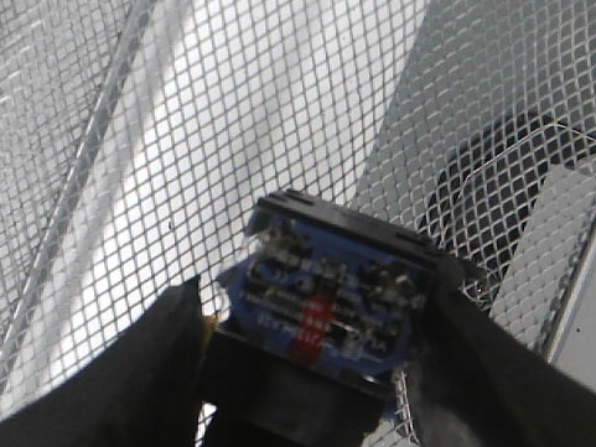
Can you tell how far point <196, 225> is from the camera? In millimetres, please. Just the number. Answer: 228
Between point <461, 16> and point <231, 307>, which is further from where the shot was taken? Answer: point <461, 16>
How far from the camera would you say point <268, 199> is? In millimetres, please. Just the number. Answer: 112
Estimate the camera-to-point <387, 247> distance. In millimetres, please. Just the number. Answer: 108
